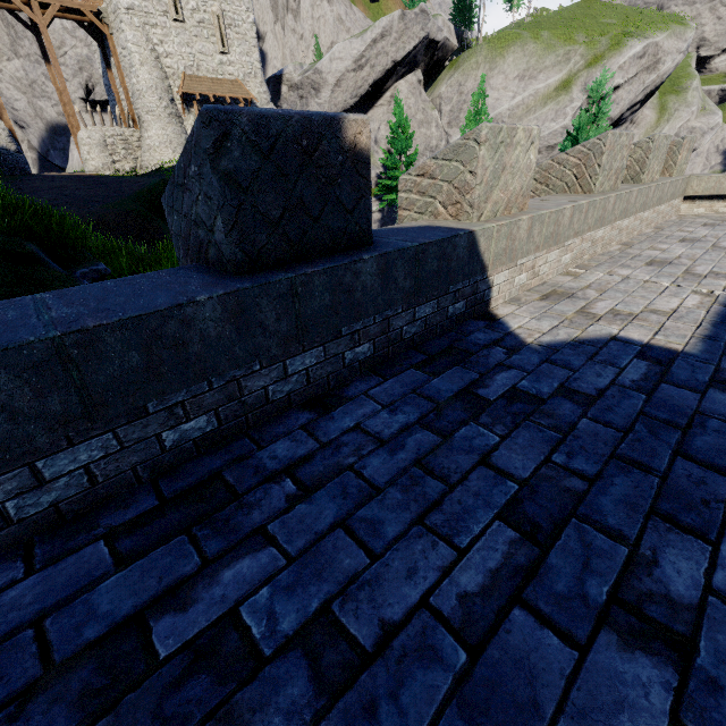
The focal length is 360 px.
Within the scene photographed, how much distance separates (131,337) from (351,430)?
151cm

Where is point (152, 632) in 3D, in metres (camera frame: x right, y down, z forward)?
(-0.90, 1.15, 1.55)

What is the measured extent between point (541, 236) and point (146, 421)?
5136mm

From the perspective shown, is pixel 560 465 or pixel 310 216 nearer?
pixel 560 465

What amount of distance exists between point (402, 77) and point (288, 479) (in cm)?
4873

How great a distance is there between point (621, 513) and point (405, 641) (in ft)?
4.43

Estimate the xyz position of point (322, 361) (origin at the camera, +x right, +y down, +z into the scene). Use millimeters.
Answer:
(-332, -14, 2990)

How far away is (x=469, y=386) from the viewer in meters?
3.14

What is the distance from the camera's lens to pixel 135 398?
2.08m

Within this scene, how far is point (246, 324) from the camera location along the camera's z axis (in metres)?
2.40

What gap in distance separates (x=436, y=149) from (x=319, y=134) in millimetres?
44564

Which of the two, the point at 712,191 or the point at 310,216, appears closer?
the point at 310,216

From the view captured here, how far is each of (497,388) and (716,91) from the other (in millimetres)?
86655

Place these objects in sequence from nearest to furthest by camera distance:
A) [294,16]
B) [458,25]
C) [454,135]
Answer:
[454,135] < [294,16] < [458,25]

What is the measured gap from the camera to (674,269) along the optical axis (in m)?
5.90

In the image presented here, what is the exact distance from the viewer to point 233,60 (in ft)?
93.9

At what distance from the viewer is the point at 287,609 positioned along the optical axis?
160 centimetres

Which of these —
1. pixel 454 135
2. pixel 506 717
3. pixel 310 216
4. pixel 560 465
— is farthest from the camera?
pixel 454 135

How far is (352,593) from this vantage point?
5.42 ft

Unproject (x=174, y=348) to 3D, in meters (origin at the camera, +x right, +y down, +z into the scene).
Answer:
(-1.11, -0.08, 2.13)

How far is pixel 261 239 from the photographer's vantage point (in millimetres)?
2566

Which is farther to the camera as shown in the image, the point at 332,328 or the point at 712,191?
the point at 712,191

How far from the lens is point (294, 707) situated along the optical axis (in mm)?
1326
